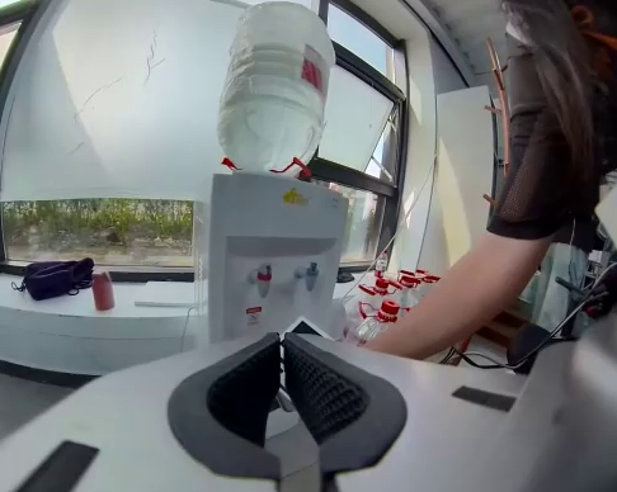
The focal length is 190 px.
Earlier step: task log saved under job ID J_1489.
please estimate depth for the spot at pixel <173, 247>
I need it in cm. Answer: about 80.2 cm
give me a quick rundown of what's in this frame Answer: A white water dispenser with a big clear jug on top stands by large windows, with a dark purple bag-like item and a reddish cylinder on the ledge to the left. On the right, a person with long hair and a dark mesh sleeve is reaching in, near several clear bottles with red caps. Black gripper jaws are at the bottom of the view.
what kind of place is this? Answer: It's an indoor space beside large windows, with greenery visible outside.
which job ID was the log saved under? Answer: The log was saved under job ID J_1489.
How far from the camera would you say the taps near <263, 278> is, in cm? Answer: about 34.3 cm
Distance of the spot at pixel <399, 84> from the lens, in cm? Answer: about 134.5 cm
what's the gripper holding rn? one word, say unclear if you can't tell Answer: Unclear
